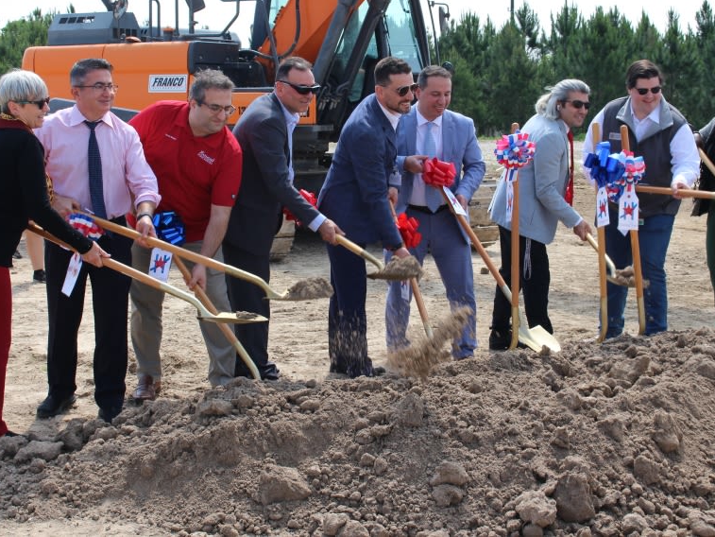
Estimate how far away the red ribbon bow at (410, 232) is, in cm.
541.8
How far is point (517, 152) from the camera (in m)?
5.391
